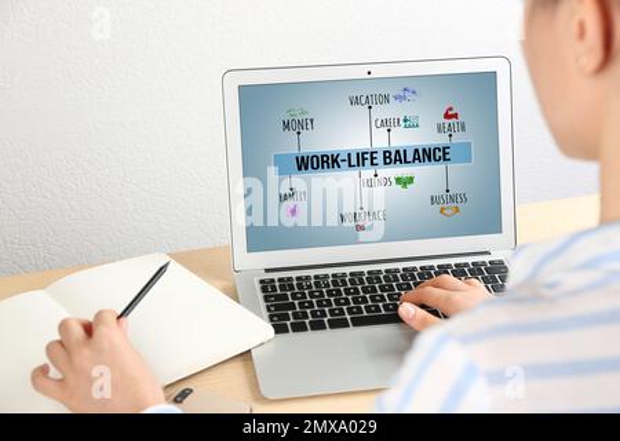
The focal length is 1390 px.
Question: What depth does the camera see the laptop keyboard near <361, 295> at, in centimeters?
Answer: 147.4 cm

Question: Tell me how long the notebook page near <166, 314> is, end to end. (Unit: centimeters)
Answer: 21.1 cm

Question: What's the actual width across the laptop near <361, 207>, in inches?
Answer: 13.8 in

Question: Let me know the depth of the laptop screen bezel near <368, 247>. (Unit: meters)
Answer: 1.569 m

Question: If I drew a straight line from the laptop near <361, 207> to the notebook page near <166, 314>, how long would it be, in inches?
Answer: 10.9 in

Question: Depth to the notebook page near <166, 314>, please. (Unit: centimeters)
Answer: 141.1 cm

